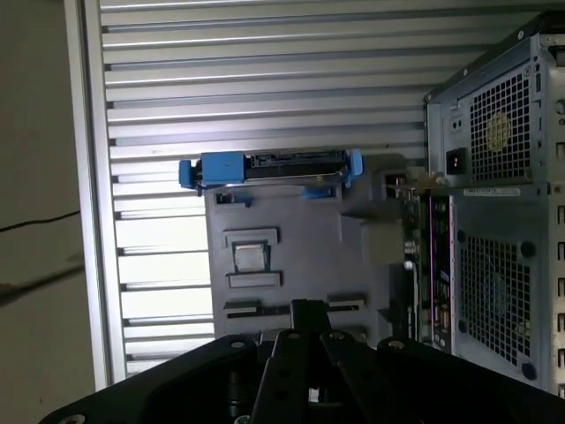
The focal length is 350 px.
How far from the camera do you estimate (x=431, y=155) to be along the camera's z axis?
36.7 centimetres

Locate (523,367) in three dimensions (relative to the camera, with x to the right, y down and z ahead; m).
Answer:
(0.165, 0.104, 0.237)

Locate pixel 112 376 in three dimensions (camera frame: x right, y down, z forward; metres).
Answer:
(-0.191, 0.179, 0.386)

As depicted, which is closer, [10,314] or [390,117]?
[390,117]

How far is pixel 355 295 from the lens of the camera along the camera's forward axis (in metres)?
0.373

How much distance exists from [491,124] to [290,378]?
0.281 m

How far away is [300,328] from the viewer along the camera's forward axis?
0.432 feet

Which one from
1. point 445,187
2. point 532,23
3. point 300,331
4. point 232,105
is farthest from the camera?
point 232,105

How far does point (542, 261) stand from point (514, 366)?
8.3cm

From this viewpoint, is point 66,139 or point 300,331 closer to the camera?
point 300,331

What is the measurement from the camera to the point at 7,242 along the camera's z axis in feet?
3.773

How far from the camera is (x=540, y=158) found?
0.695ft

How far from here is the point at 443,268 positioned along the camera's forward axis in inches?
13.52

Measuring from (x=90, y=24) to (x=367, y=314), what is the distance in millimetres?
429

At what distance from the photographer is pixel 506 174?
27.0cm

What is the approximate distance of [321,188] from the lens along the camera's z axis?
1.091 ft

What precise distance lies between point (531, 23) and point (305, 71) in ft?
0.676

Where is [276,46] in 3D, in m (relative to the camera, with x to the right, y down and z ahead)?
(-0.007, -0.181, 0.369)

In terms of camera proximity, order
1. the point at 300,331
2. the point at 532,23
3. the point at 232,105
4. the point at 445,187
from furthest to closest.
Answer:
the point at 232,105 → the point at 445,187 → the point at 532,23 → the point at 300,331

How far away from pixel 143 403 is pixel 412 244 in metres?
0.268

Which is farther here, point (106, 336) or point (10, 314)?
point (10, 314)

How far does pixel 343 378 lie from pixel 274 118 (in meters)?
0.320

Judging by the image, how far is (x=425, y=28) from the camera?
37.0cm
